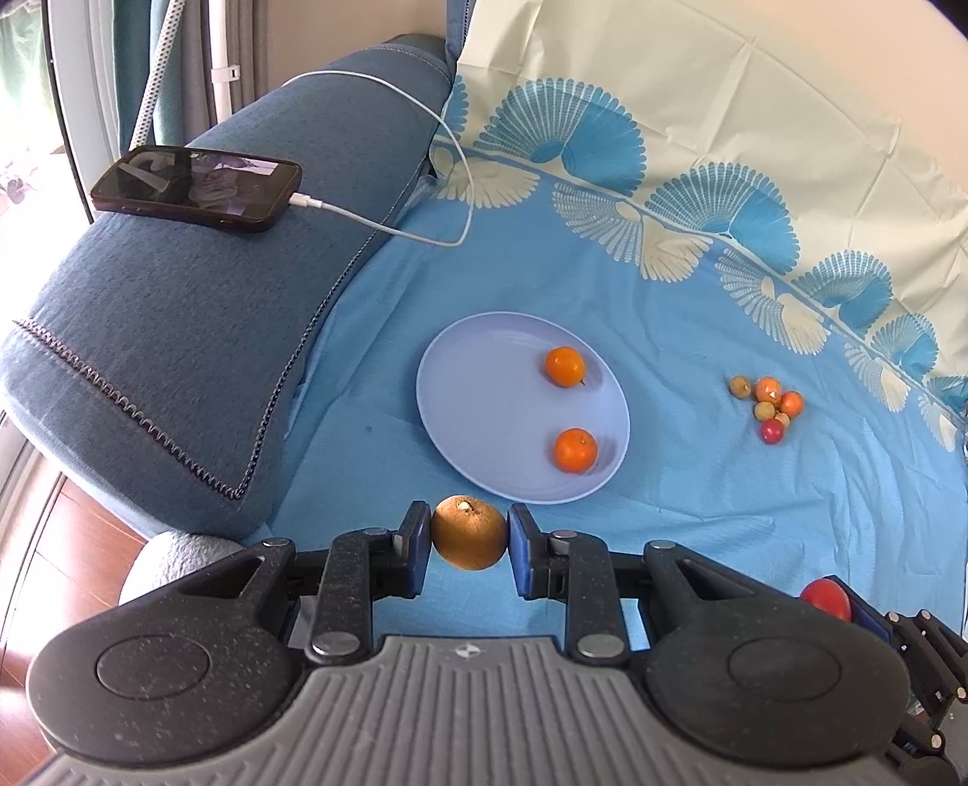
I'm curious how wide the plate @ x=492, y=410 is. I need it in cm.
roughly 19.2 cm

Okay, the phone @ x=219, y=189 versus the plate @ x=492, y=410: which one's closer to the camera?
Should be the phone.

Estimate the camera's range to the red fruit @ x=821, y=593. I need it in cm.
About 13.9 cm from the camera.

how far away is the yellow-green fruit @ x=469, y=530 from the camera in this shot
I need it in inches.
5.0 in or so.

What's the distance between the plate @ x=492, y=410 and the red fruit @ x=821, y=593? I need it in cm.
Roughly 29.2 cm.

